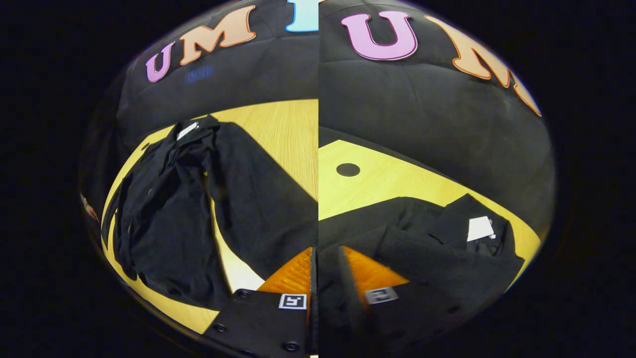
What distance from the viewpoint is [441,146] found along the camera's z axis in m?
0.34

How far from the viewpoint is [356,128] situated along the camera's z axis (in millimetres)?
440

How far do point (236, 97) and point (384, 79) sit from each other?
0.61 m

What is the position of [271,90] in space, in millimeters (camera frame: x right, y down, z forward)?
(-155, -432, 470)

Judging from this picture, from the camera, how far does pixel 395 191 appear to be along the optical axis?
283 millimetres

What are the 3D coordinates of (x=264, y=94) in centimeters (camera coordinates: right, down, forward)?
(-18.8, -43.1, 49.2)

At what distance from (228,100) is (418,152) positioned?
82.5cm

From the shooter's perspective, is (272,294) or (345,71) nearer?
(272,294)

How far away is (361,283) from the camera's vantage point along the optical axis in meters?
0.07

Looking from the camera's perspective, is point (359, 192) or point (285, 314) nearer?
point (285, 314)

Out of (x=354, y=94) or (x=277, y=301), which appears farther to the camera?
(x=354, y=94)

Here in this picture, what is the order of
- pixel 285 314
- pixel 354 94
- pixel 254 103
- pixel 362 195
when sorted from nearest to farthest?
pixel 285 314, pixel 362 195, pixel 354 94, pixel 254 103

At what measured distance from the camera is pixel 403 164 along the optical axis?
340 mm

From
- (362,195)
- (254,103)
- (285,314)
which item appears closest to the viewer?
(285,314)

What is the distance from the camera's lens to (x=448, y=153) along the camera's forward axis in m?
0.34

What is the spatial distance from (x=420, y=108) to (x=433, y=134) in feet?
0.29

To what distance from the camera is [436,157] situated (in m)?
0.37

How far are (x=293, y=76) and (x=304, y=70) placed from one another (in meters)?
0.05

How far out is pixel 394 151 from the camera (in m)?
0.43

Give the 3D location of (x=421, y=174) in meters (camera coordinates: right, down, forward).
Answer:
(0.238, -0.051, 0.305)

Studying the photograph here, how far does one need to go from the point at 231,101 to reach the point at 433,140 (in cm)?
82.1

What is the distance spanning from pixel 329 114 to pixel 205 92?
0.75 metres

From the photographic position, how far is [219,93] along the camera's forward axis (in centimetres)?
57.3
